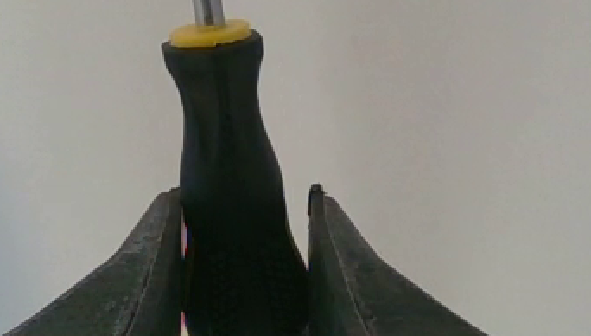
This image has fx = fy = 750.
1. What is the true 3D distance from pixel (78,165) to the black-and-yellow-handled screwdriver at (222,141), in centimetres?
Around 33.8 cm
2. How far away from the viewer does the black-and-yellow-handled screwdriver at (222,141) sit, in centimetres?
Around 12.5 cm
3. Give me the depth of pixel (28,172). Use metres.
Around 0.441 m
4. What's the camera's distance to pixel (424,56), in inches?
Around 17.5 in
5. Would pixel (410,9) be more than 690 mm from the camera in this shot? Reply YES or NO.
NO
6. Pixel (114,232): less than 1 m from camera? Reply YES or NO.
YES
